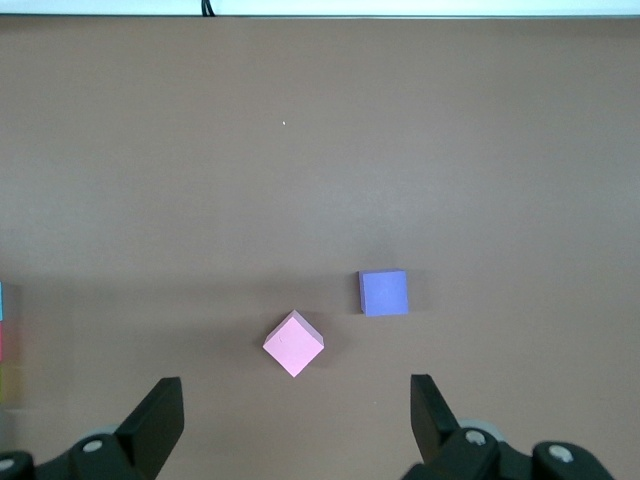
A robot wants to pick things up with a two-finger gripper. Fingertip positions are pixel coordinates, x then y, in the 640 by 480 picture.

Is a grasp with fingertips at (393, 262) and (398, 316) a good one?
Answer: Yes

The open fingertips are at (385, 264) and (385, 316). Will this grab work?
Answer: Yes

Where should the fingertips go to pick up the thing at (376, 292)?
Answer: [[354, 292], [408, 288]]

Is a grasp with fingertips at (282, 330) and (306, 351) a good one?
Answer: No

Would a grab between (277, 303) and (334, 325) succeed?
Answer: No

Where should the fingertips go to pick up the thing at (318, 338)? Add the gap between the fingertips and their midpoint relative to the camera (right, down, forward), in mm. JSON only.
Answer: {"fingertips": [[274, 321], [314, 360]], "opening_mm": 82, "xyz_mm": [-41, 145, 564]}

